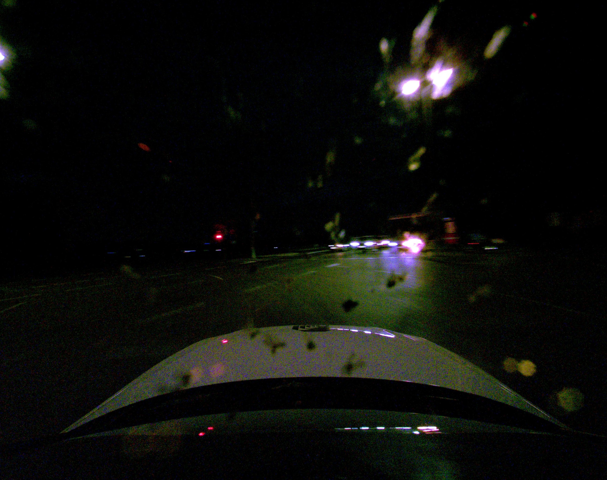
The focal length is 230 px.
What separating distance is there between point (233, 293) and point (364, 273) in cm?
533

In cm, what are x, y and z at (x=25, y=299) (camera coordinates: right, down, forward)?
(-953, 202, 766)

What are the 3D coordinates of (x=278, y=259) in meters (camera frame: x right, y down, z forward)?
(-2.39, 1.67, 18.72)

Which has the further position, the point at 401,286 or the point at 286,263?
the point at 286,263

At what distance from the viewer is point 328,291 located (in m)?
6.66

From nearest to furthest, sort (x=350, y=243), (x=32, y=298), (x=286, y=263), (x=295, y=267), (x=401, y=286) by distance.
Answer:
(x=401, y=286) → (x=32, y=298) → (x=295, y=267) → (x=286, y=263) → (x=350, y=243)

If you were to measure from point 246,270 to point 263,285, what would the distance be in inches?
190

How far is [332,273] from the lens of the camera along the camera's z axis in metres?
10.0

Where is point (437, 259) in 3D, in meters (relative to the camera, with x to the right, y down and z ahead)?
(7.14, 1.12, 12.52)

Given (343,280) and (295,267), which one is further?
(295,267)

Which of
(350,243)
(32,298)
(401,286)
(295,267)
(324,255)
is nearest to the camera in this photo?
(401,286)

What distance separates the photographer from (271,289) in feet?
24.2

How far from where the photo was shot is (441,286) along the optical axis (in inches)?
256

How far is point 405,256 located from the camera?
623 inches

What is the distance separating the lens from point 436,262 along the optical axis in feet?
38.6

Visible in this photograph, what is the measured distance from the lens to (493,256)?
1231 cm

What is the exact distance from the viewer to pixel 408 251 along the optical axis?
65.7ft

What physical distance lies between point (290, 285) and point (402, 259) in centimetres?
939

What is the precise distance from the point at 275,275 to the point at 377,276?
4.43 m

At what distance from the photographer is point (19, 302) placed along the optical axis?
7.27 meters

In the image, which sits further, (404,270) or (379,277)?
(404,270)

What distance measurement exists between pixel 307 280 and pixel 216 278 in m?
4.37

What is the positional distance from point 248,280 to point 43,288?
8.99 metres
